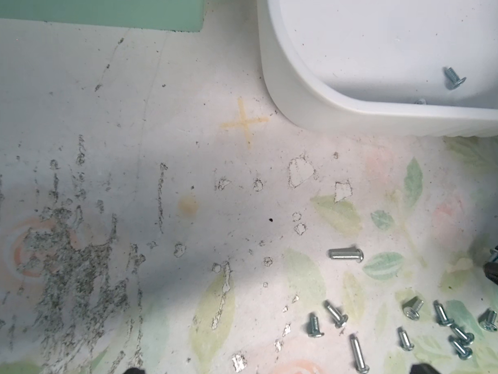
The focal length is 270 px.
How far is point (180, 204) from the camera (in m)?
0.173
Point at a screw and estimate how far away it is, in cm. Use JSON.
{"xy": [362, 367], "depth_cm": 20.2}
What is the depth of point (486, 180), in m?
0.243
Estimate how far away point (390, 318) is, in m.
0.212
